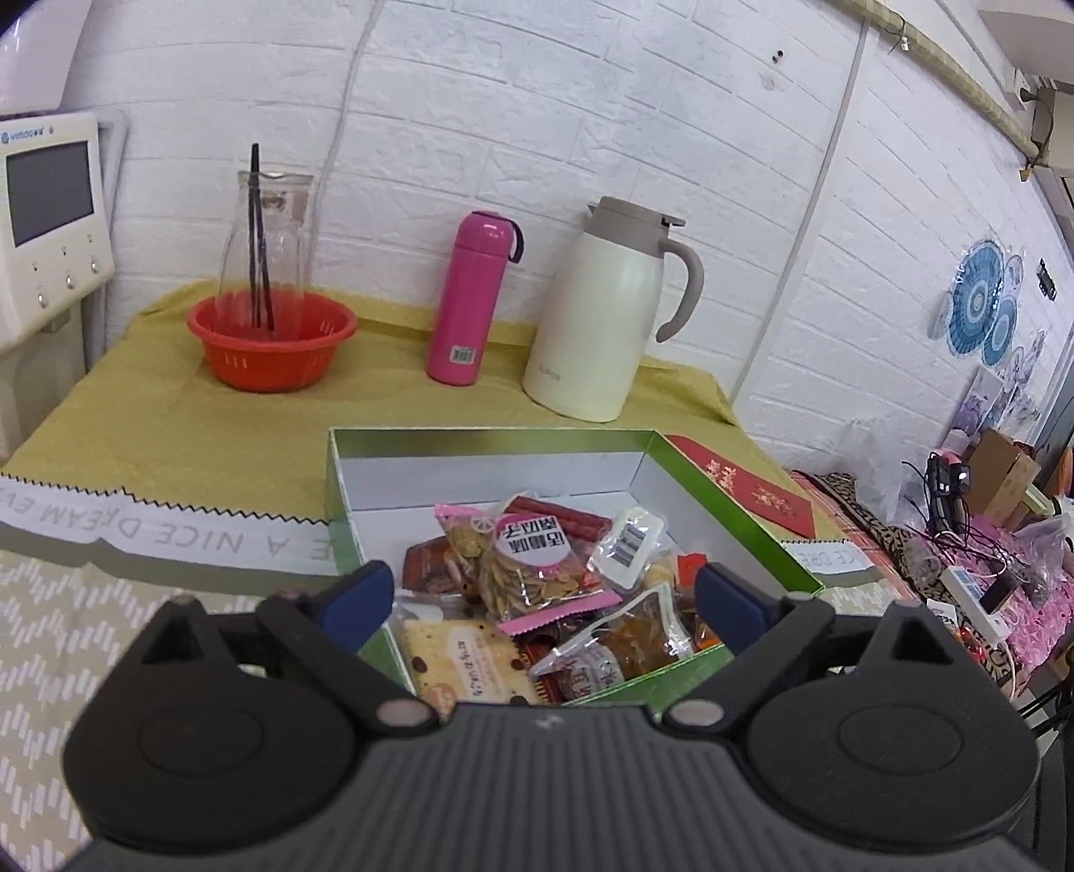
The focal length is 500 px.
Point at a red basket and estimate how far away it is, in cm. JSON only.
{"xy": [248, 364], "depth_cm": 39.4}
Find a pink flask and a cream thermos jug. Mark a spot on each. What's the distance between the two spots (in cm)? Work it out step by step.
Pink flask: pixel (486, 237), depth: about 50.1 cm
Cream thermos jug: pixel (598, 316), depth: about 54.5 cm
Difference in the image plane: about 14.4 cm
Depth difference = 54.5 - 50.1 = 4.4 cm
Total distance = sqrt(difference in the image plane^2 + depth difference^2) = sqrt(14.4^2 + 4.4^2) = 15.1 cm
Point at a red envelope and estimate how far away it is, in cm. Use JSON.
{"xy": [762, 498], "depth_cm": 55.2}
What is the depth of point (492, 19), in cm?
41.7
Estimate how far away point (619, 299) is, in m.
0.54
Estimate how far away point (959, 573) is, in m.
0.68
